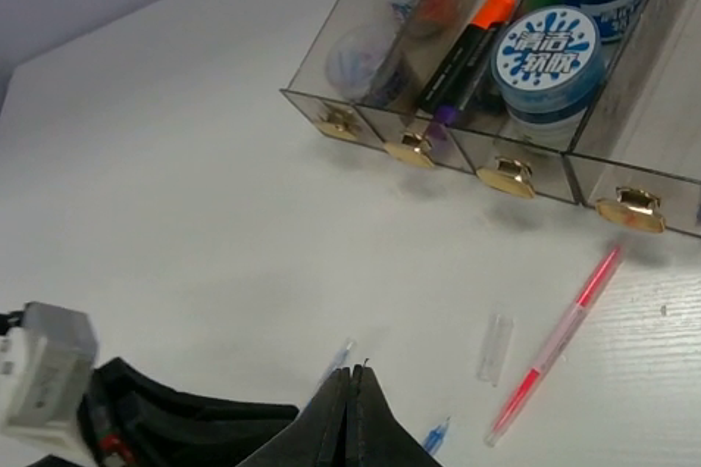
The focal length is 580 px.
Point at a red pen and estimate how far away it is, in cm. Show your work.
Position in the image: (578, 313)
Endpoints: (489, 444), (620, 248)
Size in the image = √((620 − 489)² + (444 − 248)²) = 236 px
Real size ≈ 14.6 cm
Depth = focal length × real size ÷ size in the image = 580 × 14.6 ÷ 236 = 35.9 cm
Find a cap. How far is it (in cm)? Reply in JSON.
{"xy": [495, 9], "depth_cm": 44.0}
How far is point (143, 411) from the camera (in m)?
0.276
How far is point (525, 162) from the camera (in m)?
0.361
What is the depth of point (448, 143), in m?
0.391
